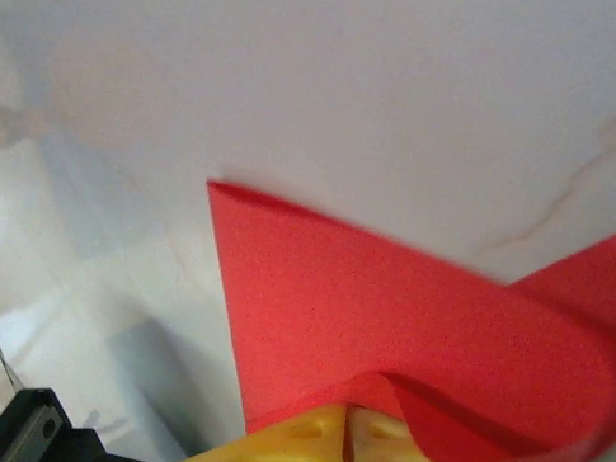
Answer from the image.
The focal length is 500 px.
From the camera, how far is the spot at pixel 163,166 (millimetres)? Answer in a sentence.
From where the picture was taken, the spot at pixel 163,166 is about 121 mm away.
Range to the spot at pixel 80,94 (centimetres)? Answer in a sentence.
In camera coordinates, the spot at pixel 80,94 has a depth of 14.6 cm.
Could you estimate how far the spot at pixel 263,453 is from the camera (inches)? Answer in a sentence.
Measured from the camera, the spot at pixel 263,453 is 2.8 in away.
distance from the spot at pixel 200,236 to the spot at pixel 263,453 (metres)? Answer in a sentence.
The segment joining the spot at pixel 200,236 and the spot at pixel 263,453 has a length of 0.058 m.
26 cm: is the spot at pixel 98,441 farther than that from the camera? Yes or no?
No
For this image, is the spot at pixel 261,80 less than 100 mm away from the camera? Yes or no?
Yes
